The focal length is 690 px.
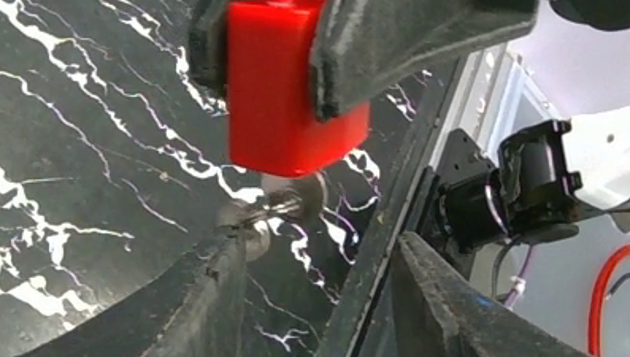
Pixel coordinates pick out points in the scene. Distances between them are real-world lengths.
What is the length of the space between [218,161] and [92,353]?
409 mm

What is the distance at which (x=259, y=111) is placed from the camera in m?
0.123

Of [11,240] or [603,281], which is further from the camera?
[603,281]

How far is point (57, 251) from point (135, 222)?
0.174 ft

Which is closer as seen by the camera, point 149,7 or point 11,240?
point 11,240

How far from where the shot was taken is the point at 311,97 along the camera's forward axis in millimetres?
116

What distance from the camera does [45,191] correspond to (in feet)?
1.304

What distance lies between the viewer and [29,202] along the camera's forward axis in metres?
0.390

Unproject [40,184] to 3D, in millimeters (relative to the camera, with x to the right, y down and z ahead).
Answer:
(-158, 3, 397)

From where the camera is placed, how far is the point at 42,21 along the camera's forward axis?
1.411 ft

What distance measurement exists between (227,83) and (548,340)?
0.073 metres

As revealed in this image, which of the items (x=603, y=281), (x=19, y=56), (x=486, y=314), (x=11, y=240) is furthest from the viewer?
(x=603, y=281)

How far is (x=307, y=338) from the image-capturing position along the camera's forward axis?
0.491 meters

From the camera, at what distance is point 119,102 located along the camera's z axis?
0.448 m

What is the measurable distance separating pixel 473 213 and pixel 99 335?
1.752ft

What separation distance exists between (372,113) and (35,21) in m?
0.297

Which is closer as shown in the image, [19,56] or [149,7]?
[19,56]

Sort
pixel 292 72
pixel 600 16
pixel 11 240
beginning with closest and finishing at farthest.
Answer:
pixel 292 72 < pixel 600 16 < pixel 11 240

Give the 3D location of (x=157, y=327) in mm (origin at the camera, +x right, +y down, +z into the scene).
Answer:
(-20, 19, 90)

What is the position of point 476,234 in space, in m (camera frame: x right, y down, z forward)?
(0.141, 0.048, 0.599)

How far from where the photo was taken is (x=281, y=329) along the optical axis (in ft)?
1.570

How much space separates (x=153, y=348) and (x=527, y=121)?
2.558 ft

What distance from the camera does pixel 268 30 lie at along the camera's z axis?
117 mm
